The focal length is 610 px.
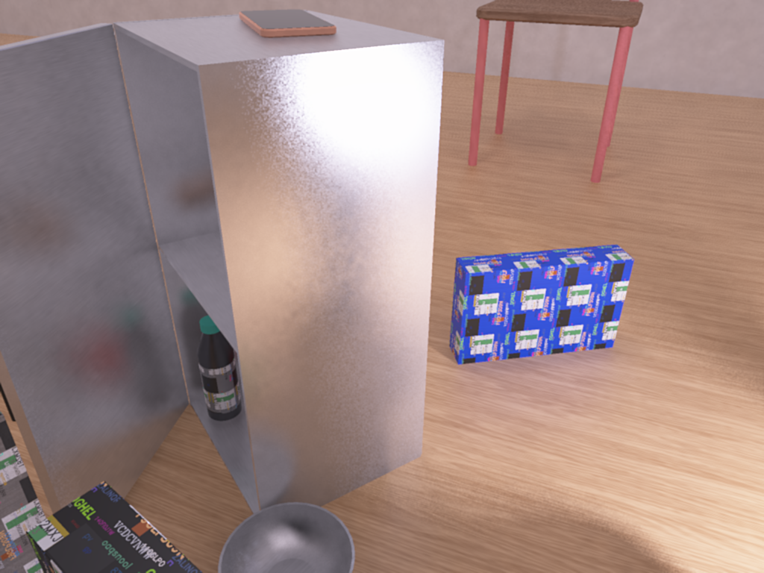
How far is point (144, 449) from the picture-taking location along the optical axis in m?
0.838

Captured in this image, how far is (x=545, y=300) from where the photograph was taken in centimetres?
101.8

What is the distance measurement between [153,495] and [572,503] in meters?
0.555

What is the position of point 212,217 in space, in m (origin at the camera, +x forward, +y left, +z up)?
(0.843, 0.235, 0.096)

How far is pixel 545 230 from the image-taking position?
1530 mm

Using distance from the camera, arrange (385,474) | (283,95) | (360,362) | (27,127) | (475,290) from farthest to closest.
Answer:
(475,290) > (385,474) > (360,362) > (27,127) > (283,95)

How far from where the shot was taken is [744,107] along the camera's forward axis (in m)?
2.605

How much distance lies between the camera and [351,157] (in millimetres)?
587

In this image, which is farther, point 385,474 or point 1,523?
point 385,474

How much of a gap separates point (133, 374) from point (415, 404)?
37.1 cm

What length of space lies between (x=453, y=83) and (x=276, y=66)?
2646 millimetres

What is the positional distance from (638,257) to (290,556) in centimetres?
105.3

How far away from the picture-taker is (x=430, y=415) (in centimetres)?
94.5

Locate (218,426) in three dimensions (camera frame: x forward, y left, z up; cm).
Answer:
(91.2, 24.6, -21.0)

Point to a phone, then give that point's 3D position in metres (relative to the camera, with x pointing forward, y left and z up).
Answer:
[286, 23], at (0.625, 0.098, 0.271)

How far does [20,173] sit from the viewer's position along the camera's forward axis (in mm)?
567

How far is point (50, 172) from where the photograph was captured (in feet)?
1.986

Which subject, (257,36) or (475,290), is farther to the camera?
(475,290)
